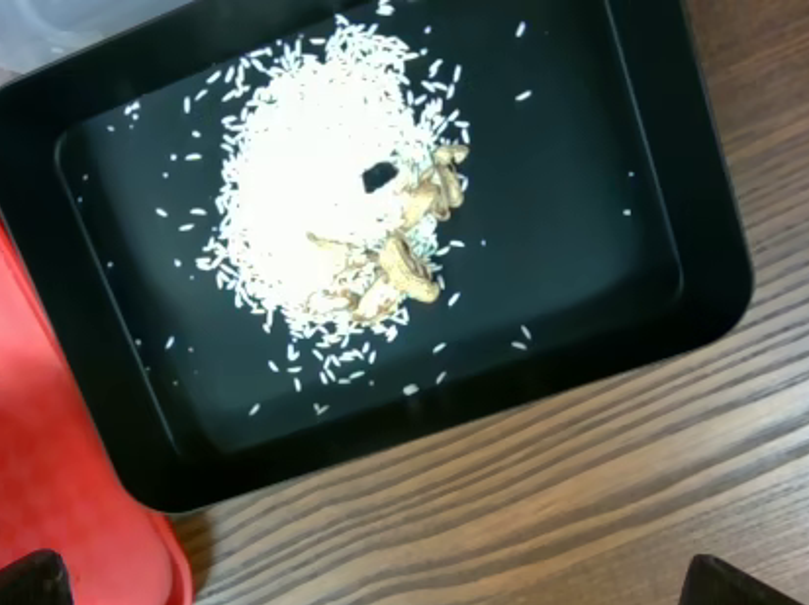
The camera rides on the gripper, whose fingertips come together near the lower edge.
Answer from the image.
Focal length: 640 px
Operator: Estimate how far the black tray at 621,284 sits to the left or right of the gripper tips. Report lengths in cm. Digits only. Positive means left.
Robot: -10.8
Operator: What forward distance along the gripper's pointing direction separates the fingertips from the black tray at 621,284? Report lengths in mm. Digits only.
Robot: 195
